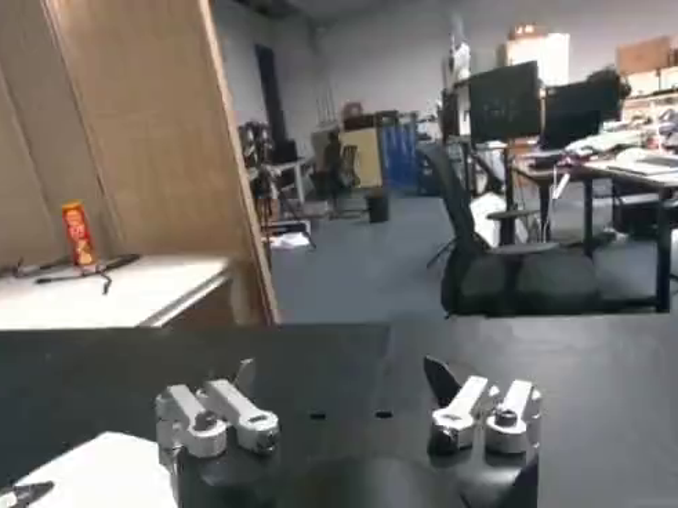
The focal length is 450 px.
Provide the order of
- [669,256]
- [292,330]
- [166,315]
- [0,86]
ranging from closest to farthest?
[292,330], [166,315], [0,86], [669,256]

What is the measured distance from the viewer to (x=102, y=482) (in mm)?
418

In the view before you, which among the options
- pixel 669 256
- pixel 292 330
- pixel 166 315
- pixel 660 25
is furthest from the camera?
pixel 660 25

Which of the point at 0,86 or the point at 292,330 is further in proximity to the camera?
the point at 0,86

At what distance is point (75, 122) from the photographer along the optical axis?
1.590 meters

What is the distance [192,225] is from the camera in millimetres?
1616

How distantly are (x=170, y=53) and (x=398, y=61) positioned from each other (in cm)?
620.2

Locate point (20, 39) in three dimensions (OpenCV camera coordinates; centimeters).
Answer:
(-117.9, -79.3, 160.2)

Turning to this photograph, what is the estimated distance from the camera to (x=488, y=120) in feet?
7.377

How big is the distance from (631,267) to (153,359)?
3.045 metres

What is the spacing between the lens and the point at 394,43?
22.871ft

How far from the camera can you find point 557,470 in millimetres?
369

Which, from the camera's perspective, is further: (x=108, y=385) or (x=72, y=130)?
(x=72, y=130)

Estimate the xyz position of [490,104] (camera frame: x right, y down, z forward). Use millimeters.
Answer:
(735, -726, 2217)

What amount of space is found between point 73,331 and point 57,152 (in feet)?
3.817

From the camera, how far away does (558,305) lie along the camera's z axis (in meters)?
1.574

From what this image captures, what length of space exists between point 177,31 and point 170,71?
12.6cm

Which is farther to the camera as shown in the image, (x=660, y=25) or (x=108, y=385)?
(x=660, y=25)

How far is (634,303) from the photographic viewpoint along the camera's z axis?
7.740ft

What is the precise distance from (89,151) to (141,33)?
1.475 feet

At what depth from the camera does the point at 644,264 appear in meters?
2.884

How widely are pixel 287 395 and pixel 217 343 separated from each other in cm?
22.5

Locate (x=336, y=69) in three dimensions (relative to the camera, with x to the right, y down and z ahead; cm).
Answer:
(-5.1, -293.5, 720.3)
